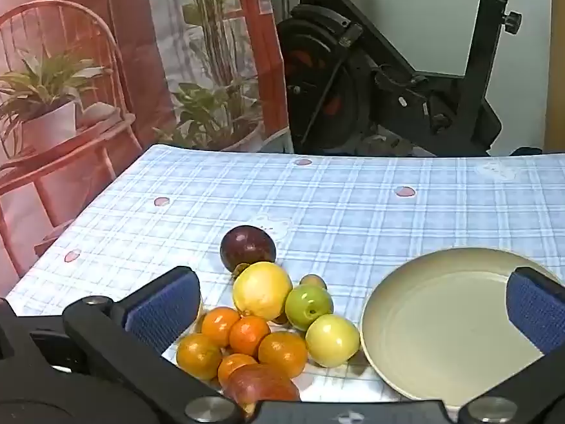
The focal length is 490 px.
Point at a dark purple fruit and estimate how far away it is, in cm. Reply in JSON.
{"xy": [246, 248], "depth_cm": 48.3}
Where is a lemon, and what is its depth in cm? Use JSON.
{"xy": [262, 290], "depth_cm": 43.6}
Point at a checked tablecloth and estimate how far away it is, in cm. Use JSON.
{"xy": [484, 204], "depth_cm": 59.3}
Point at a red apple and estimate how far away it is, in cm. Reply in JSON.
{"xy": [261, 385], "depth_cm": 32.5}
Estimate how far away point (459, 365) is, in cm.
38.4
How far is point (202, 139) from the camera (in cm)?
129.0
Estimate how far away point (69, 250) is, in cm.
58.2
